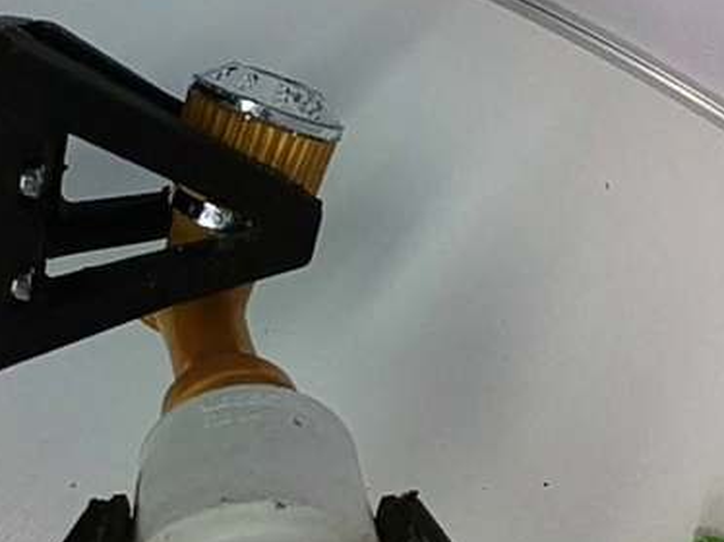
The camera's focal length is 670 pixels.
Along the viewing direction, how far away is the spot at pixel (537,428)? (Unit: centimeters) Round it. Return JSON. -> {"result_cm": 33}
How far into the scene is the spot at pixel (573,275), counting from the camera? (Unit: centimeters) Round it. Return JSON. -> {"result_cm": 37}
I need to know which of the spot at pixel (99,289) and the spot at pixel (479,95) is farther from the camera. Return JSON. -> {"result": "spot at pixel (479,95)"}
what is distance of the spot at pixel (504,62) to the camera
(Unit: centimeters) Round it. Return JSON. -> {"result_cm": 43}
